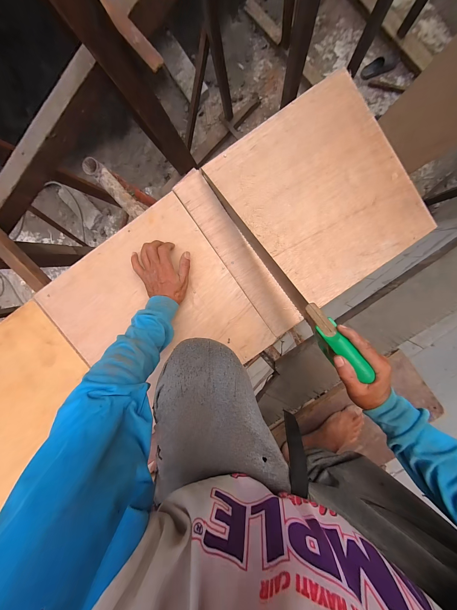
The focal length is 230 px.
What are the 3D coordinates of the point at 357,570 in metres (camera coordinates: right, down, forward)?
(0.118, 0.243, 0.207)

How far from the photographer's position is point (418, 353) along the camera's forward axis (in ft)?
3.319

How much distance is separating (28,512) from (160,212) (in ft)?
1.584

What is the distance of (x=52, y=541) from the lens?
0.169 metres

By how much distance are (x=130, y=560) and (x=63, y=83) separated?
2.845ft

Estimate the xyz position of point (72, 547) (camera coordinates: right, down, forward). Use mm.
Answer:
(-117, 180, 168)

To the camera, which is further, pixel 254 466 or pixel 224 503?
pixel 254 466

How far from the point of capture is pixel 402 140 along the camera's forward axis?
1.574 meters

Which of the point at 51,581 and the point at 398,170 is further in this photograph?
the point at 398,170

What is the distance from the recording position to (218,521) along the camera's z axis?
0.223 m

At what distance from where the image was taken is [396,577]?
0.677ft

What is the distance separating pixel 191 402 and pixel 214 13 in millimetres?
2108

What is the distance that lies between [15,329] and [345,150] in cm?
84.0

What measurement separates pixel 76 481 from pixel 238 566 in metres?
0.162

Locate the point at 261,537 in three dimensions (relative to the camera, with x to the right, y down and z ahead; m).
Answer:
(0.032, 0.223, 0.218)

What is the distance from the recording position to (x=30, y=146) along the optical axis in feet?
1.902

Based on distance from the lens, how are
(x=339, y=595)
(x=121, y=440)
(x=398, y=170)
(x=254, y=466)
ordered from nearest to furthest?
(x=339, y=595)
(x=121, y=440)
(x=254, y=466)
(x=398, y=170)

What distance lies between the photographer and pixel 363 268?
520 millimetres

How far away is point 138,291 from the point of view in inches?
19.59

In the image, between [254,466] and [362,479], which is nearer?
[254,466]

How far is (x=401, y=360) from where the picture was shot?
22.77 inches

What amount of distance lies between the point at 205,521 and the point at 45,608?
0.123 m

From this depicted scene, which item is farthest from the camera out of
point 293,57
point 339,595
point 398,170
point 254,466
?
point 293,57
